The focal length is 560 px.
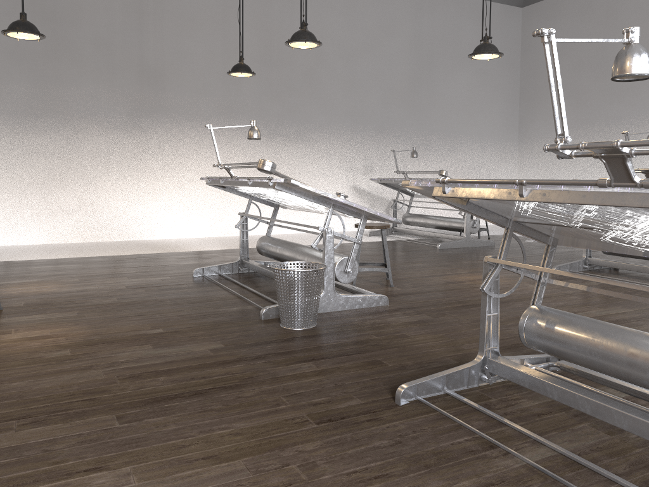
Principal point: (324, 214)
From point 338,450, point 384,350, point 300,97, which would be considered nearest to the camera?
point 338,450

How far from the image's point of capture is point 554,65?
153 cm

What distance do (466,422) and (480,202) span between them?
33.5 inches

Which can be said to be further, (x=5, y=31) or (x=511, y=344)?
(x=5, y=31)

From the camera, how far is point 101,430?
2034mm

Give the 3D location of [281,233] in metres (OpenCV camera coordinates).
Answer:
(-0.71, 0.32, 9.15)

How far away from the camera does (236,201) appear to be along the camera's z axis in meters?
8.77

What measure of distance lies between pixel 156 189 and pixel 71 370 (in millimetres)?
5781

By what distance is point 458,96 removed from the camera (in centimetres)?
1068

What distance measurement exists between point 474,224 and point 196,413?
6098 millimetres

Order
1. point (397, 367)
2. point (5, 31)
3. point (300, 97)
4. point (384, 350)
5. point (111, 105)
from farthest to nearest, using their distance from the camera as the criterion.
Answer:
point (300, 97) > point (111, 105) > point (5, 31) > point (384, 350) > point (397, 367)

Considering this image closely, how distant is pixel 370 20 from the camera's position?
968 cm

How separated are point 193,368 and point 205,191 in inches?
238

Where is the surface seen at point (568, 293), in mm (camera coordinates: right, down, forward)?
(1987, 643, 4565)

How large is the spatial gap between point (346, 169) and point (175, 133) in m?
2.96

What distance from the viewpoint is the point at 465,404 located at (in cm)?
229

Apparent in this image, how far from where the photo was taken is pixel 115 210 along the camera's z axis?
26.1ft

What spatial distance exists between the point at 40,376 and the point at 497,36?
10.6 metres

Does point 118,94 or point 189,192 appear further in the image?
point 189,192

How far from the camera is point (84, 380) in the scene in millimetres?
2531

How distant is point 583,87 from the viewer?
10.1m

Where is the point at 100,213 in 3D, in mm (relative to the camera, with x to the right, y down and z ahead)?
(-3134, -11, 7851)
